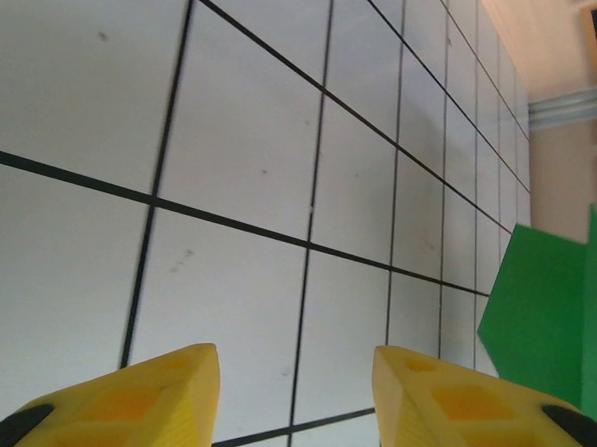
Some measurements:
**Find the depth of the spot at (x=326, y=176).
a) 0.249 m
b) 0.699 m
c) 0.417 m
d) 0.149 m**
a

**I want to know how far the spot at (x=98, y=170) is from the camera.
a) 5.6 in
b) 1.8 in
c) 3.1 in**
a

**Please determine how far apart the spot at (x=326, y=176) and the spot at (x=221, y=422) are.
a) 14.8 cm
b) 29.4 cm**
a

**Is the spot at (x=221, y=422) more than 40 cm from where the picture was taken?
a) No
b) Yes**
a

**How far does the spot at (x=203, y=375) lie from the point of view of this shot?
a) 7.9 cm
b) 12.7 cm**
a

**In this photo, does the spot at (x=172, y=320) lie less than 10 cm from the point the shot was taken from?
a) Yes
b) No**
b

